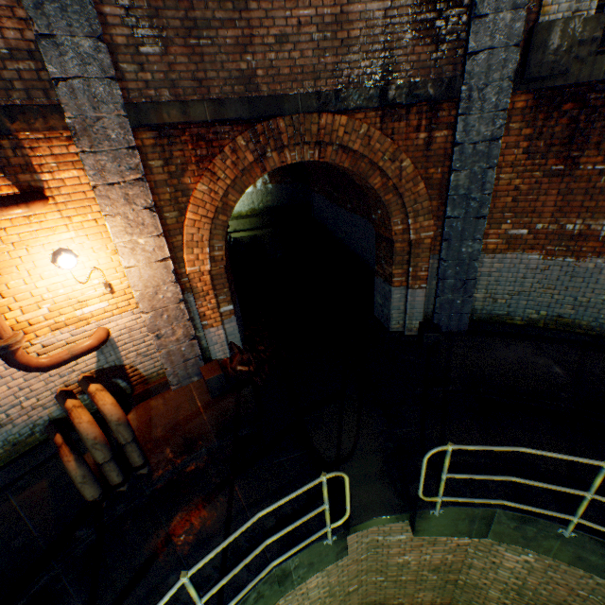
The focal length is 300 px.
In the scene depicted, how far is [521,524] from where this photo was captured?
12.5 ft

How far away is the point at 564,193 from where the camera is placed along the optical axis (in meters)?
4.85

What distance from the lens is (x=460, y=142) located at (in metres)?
4.77

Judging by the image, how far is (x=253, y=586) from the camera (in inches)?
132

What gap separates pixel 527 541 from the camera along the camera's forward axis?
3.91m

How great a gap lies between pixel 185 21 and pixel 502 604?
10.2 meters

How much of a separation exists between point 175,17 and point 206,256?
3124mm

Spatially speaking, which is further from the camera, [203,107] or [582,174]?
[582,174]

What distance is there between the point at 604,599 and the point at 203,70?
9174 millimetres

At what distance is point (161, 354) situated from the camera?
206 inches

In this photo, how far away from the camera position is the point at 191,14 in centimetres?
392

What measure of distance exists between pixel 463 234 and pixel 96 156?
226 inches

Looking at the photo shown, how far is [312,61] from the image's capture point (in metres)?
4.47

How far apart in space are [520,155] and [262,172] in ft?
13.6

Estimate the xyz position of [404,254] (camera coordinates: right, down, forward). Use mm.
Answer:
(2001, -940, 5957)

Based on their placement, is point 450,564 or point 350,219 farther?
point 350,219

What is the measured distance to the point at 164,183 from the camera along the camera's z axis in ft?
14.8

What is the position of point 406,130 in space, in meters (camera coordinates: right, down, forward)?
(1.69, -2.80, 4.94)

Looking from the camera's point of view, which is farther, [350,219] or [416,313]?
[350,219]

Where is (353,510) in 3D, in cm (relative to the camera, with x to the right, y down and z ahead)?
(73, 300, 436)

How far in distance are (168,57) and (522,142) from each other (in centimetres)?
532

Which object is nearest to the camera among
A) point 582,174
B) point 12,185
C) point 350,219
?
point 12,185

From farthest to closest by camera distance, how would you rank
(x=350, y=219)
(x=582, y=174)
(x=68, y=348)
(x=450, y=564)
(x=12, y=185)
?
1. (x=350, y=219)
2. (x=450, y=564)
3. (x=582, y=174)
4. (x=68, y=348)
5. (x=12, y=185)
